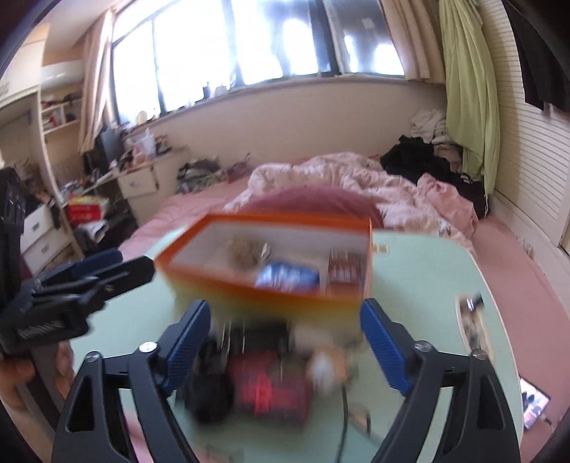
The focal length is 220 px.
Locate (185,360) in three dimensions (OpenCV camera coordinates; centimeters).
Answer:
(-4.0, 4.6, 6.7)

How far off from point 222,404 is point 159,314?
0.180 metres

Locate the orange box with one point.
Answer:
(281, 281)

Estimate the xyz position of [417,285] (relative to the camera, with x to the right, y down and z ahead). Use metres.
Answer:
(0.174, 0.065, 0.266)

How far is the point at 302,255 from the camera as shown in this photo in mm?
338

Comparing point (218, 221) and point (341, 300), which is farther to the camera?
point (218, 221)

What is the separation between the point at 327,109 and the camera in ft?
4.034

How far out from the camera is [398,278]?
281 millimetres

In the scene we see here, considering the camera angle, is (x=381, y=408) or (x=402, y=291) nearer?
(x=381, y=408)

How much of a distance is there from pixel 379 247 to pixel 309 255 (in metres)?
0.118

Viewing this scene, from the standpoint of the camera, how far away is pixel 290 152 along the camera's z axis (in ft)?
4.566

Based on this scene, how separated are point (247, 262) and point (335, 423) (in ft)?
0.848

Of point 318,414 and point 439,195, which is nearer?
point 318,414

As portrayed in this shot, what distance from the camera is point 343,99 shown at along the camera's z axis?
1.181 meters

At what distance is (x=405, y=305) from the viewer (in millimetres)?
242

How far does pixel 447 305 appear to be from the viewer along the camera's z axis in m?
0.229

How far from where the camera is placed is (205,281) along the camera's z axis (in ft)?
0.779

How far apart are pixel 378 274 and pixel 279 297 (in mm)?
159
